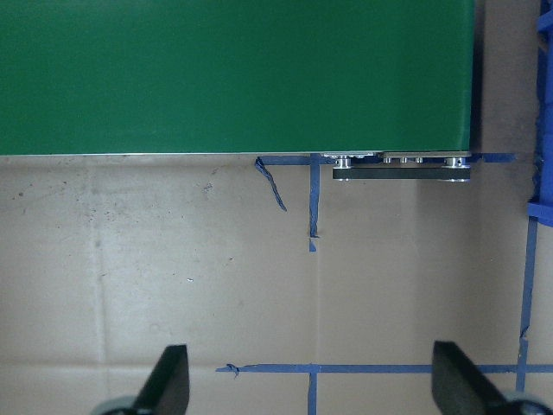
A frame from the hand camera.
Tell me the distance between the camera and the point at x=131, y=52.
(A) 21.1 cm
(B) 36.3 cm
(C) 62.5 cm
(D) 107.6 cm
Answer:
(B)
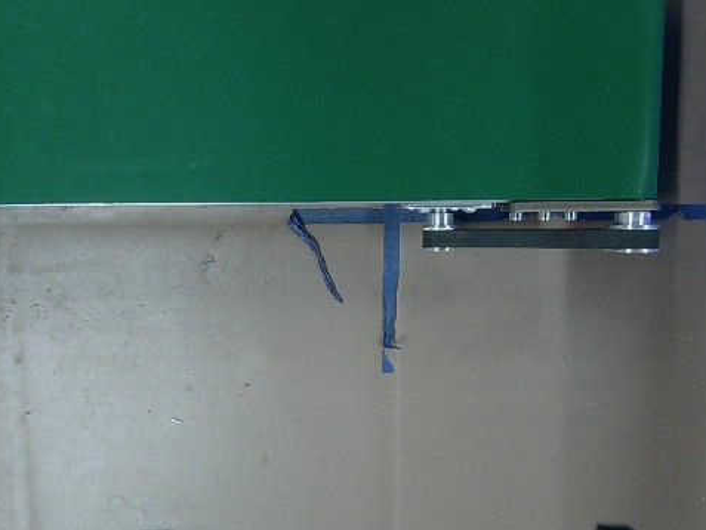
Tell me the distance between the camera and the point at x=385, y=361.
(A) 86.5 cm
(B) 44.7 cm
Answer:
(B)
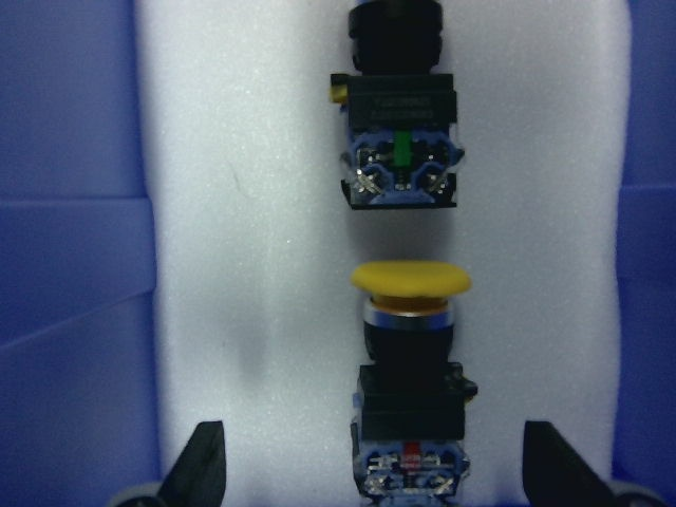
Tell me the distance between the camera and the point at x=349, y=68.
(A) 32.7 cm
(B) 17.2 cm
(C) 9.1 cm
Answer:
(B)
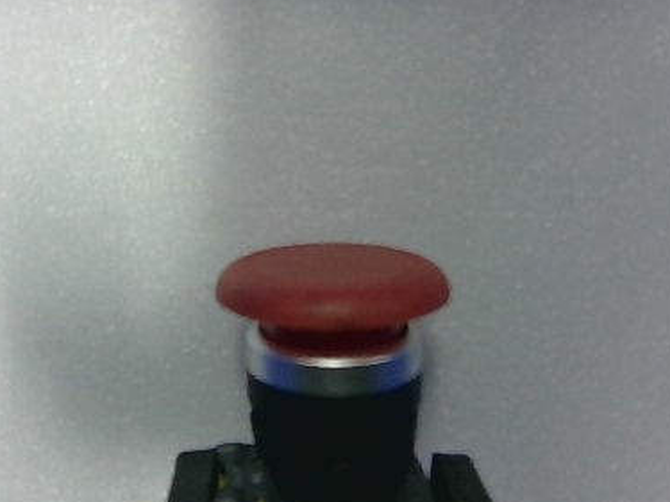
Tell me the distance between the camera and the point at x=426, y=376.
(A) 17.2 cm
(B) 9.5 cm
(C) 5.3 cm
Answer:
(A)
